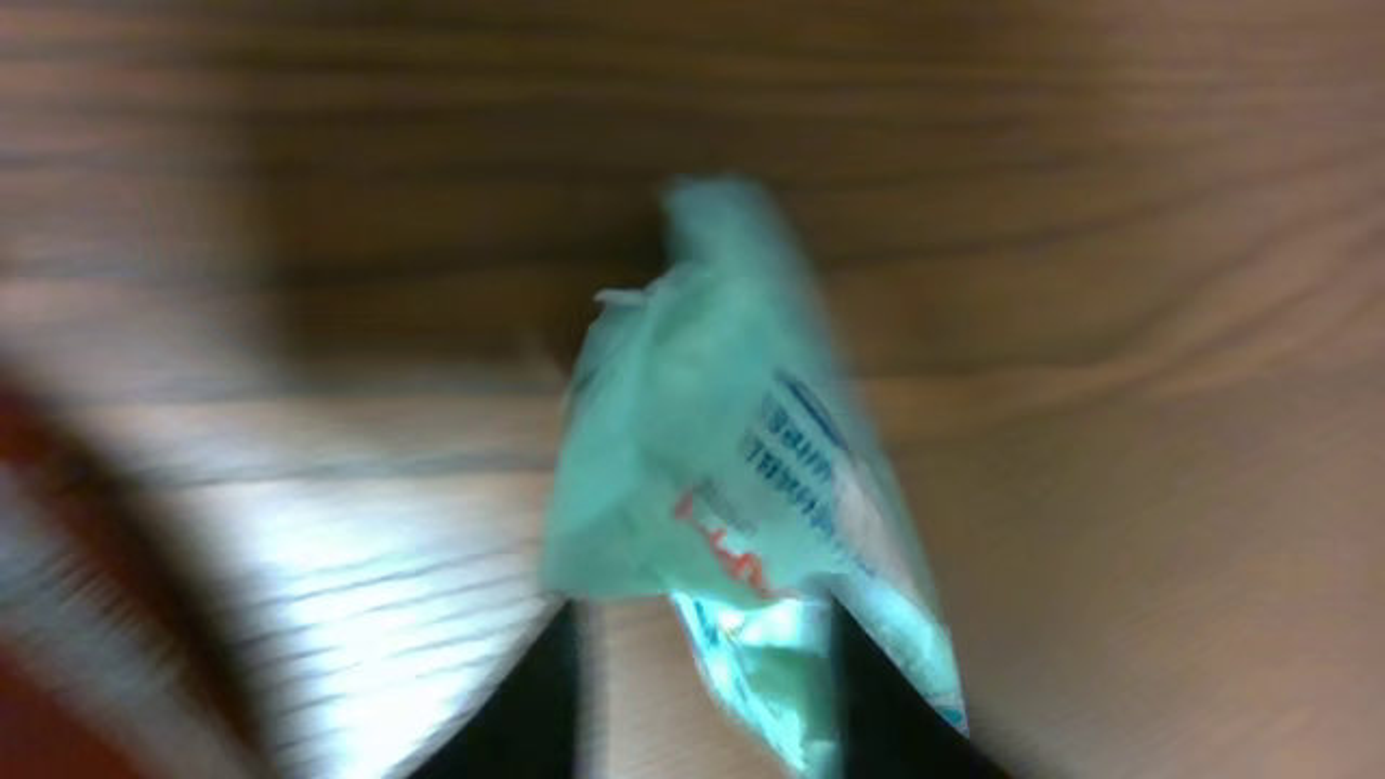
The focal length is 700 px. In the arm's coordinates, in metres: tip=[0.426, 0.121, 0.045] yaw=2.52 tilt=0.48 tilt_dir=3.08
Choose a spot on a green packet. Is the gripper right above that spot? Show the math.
Green packet: pixel (728, 509)
Spot straight below the gripper: (641, 590)
Gap right in the picture ≈ 0.013 m
Gap up in the picture ≈ 0.013 m
Picture right, in the arm's axes = (cos(yaw), sin(yaw)) = (cos(2.52), sin(2.52)) = (-0.813, 0.582)
Picture up, in the arm's axes = (-sin(yaw), cos(yaw)) = (-0.582, -0.813)
Move = gap right * picture right + gap up * picture up = 0.013 * (-0.813, 0.582) + 0.013 * (-0.582, -0.813) = (-0.018, -0.003) m
Target = tip + move = (0.426, 0.121) + (-0.018, -0.003) = (0.408, 0.118) m
Distance to move = sqrt((-0.018)^2 + (-0.003)^2) = 0.018 m
Lined up (within 0.02 m)? 0.018 < 0.02, so yes
